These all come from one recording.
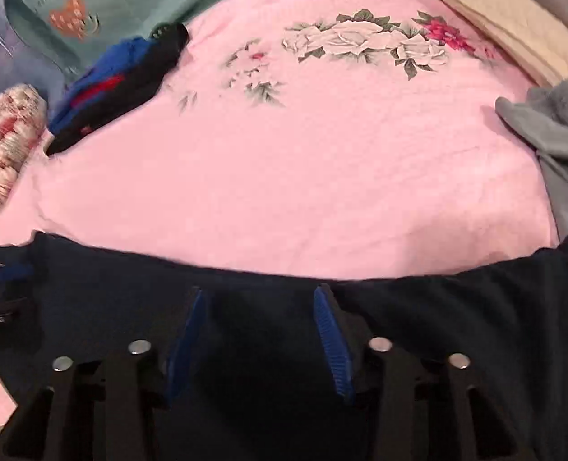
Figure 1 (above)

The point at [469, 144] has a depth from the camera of 15.7 cm.
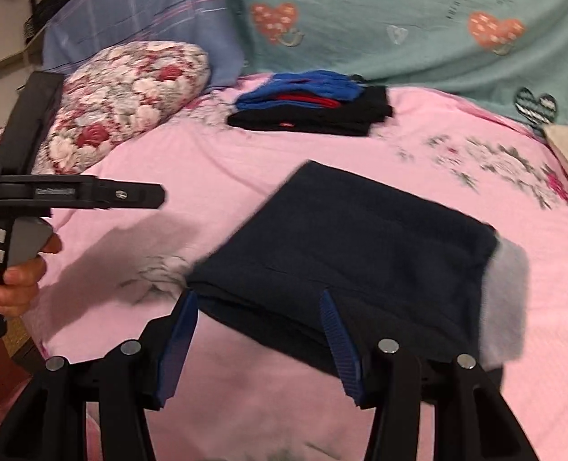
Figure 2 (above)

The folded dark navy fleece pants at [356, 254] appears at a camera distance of 18.9 cm.
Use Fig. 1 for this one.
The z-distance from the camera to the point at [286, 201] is 17.2 cm.
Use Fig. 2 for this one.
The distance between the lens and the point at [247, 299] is 17.0 cm.
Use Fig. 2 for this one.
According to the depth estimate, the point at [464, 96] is 53.5 cm from the camera.
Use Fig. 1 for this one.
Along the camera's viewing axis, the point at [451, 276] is 11.0 cm out.
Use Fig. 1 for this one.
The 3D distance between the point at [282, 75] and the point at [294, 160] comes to 13.4 cm.
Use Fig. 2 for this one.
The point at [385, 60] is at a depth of 56.8 cm.
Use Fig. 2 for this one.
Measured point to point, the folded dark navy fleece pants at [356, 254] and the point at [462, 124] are 51.1 cm apart.
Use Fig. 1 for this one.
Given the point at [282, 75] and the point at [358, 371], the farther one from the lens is the point at [282, 75].
